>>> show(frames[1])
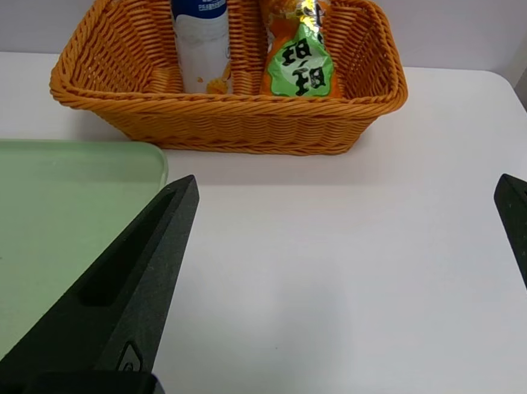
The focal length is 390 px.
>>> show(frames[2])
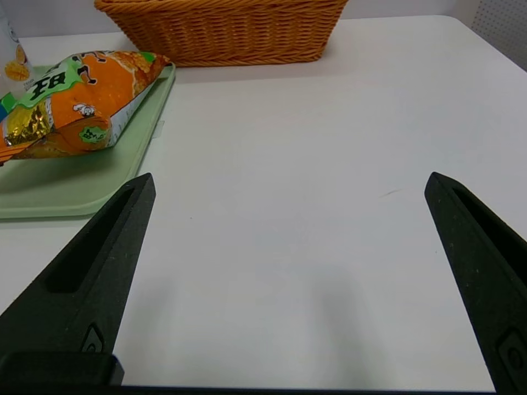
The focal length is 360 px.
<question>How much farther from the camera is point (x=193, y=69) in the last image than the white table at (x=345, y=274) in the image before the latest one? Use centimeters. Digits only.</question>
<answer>13.4</answer>
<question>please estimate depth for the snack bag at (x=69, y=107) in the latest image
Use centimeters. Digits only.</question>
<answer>26.5</answer>
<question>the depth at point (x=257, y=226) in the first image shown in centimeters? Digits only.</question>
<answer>34.4</answer>
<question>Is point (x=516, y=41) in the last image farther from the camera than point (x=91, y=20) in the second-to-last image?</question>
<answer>Yes.</answer>
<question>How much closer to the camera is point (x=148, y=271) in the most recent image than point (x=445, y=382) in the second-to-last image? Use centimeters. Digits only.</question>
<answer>3.4</answer>
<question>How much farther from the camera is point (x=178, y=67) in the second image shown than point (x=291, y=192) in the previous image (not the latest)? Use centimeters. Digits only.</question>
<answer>8.4</answer>
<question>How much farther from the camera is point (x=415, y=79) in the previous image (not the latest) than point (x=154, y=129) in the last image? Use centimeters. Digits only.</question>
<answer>13.8</answer>
